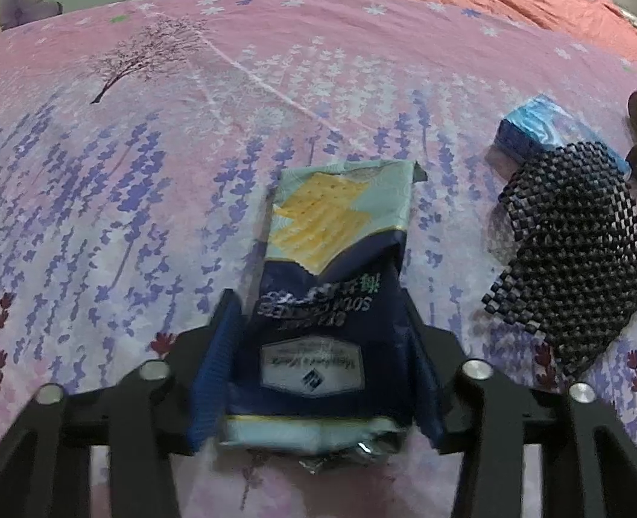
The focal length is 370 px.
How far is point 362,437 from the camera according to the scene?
8.8 cm

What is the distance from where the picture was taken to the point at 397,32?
253 mm

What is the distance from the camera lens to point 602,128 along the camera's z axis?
7.88 inches

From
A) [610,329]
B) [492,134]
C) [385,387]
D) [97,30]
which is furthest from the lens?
[97,30]

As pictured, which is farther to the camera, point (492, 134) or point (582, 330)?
point (492, 134)

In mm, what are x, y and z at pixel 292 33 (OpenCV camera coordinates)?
(-20, -172, 247)

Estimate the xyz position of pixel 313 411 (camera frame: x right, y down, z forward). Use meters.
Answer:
(-0.001, 0.041, 0.094)

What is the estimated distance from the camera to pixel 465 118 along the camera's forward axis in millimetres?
194

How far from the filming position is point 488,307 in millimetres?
130

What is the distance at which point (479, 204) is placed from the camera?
16.0 centimetres

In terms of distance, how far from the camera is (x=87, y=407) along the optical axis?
0.07m

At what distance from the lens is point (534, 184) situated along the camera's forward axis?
0.479ft

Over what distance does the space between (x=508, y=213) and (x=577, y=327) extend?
0.210ft

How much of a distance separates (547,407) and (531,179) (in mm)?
116

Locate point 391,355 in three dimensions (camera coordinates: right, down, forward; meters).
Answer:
(0.019, 0.025, 0.094)

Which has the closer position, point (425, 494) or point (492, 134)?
point (425, 494)

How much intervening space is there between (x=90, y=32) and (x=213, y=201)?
0.30m

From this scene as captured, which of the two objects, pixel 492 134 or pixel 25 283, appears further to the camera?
pixel 492 134

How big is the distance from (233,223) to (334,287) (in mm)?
63

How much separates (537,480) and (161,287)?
15.8 cm

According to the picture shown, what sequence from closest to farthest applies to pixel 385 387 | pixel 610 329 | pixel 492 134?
pixel 385 387 < pixel 610 329 < pixel 492 134

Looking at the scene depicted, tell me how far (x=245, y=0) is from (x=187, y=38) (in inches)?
3.75

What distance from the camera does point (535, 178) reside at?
0.482ft
